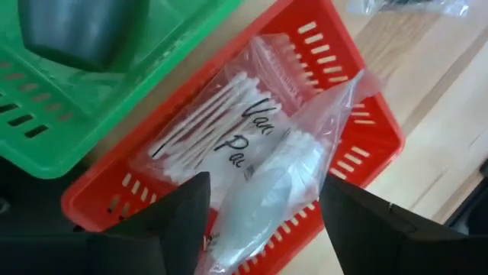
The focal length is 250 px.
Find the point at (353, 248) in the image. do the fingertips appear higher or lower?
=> higher
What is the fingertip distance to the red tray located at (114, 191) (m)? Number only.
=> 0.081
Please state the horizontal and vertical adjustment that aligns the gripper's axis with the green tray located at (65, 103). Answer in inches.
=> 4.4 left and 1.1 up
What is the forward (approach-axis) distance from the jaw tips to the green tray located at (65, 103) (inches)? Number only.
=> 1.5
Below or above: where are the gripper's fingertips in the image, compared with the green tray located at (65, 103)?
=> below
